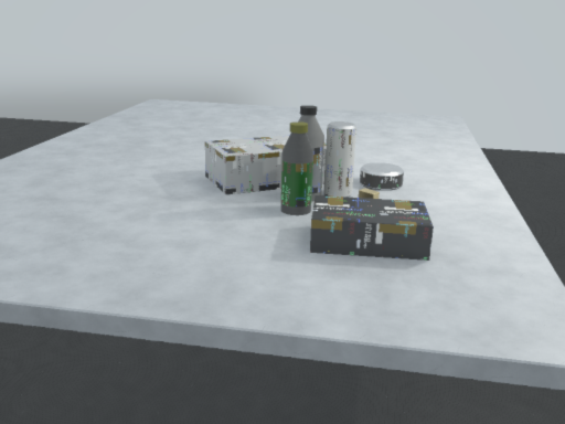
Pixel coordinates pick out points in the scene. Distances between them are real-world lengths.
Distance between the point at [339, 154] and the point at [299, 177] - 11.9 centimeters
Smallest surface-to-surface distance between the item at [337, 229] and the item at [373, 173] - 20.7 centimeters
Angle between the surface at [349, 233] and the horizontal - 90 deg
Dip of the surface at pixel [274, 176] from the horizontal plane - 90 deg
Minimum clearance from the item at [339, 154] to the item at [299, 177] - 7.0 centimeters
